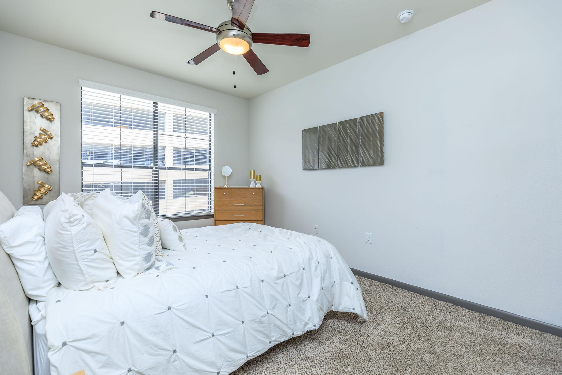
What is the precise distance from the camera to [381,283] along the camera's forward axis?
2.74 metres

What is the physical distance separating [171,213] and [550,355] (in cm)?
391

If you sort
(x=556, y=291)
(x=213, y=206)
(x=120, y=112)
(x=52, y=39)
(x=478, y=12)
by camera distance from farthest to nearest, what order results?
1. (x=213, y=206)
2. (x=120, y=112)
3. (x=52, y=39)
4. (x=478, y=12)
5. (x=556, y=291)

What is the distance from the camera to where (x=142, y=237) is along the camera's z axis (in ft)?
4.28

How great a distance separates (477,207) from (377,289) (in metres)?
1.19

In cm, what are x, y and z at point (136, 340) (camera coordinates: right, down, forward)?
(-61, 64, 105)

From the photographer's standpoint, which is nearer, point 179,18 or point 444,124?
point 179,18

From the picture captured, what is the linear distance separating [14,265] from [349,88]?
124 inches

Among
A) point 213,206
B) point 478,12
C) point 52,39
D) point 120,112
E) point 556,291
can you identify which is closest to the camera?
point 556,291

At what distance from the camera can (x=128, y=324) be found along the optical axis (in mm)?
1045

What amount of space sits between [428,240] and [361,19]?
7.08 ft

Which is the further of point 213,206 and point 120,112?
point 213,206

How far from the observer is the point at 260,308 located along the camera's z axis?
1.43 meters

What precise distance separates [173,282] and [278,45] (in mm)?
2293

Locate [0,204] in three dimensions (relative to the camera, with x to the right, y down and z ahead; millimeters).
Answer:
(-1448, 89, 1300)

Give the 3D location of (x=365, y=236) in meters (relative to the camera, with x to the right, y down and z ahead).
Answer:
(0.97, 0.56, 2.90)

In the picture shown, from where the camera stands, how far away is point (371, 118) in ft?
9.14

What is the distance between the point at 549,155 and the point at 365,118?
5.00 ft

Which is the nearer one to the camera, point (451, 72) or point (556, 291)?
point (556, 291)

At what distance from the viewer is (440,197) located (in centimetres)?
234

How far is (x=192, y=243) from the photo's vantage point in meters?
1.96

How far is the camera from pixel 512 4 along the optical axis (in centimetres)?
197

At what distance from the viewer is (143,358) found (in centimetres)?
106
